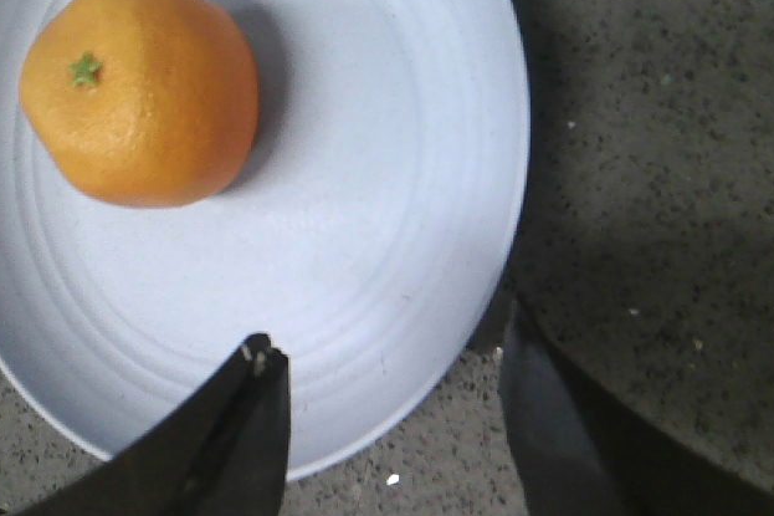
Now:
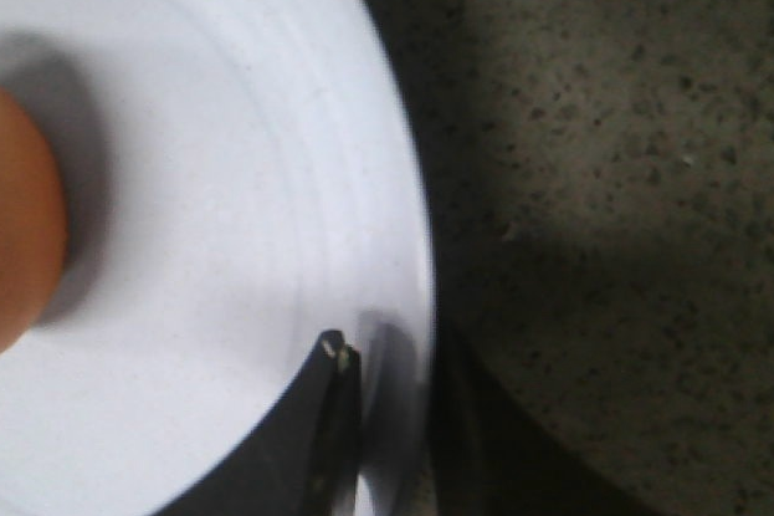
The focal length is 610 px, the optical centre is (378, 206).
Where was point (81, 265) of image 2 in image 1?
[252, 150]
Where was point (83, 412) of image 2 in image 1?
[239, 257]
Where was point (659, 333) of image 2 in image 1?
[644, 187]
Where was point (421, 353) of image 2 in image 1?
moved
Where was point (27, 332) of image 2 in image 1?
[208, 197]
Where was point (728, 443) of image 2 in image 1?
[686, 254]
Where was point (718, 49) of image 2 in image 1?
[684, 15]
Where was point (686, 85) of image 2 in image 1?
[665, 35]
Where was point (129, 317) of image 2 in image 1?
[284, 186]
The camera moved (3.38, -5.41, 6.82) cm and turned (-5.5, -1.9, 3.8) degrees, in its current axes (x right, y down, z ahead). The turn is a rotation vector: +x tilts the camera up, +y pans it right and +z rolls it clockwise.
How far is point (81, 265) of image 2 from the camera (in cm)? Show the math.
Match in image 1: (252, 150)
Lens distortion: small
Corrected for the turn = (252, 150) rotated by (5.5, 1.9, -3.8) degrees = (266, 99)
Shift in x = 266 − 81 = 185 px
Pixels from centre = 266 − 378 = -112 px
Depth = (focal length × move right − pixels from centre × move ahead) ÷ shift = (610 × 3.38 − (-112) × 6.82) ÷ 185 = (2061.8 − (-763.84)) ÷ 185 = 2825.64 ÷ 185 = 15.3 cm
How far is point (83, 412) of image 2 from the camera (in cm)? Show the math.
Match in image 1: (239, 257)
Lens distortion: small
Corrected for the turn = (239, 257) rotated by (5.5, 1.9, -3.8) degrees = (262, 207)
Shift in y = 207 − 412 = -205 px
Pixels from centre = 207 − 206 = 1 px
Depth = (focal length × move down − pixels from centre × move ahead) ÷ shift = (610 × (-5.41) − 1 × 6.82) ÷ (-205) = (-3300.1 − 6.82) ÷ (-205) = -3306.92 ÷ (-205) = 16.1 cm
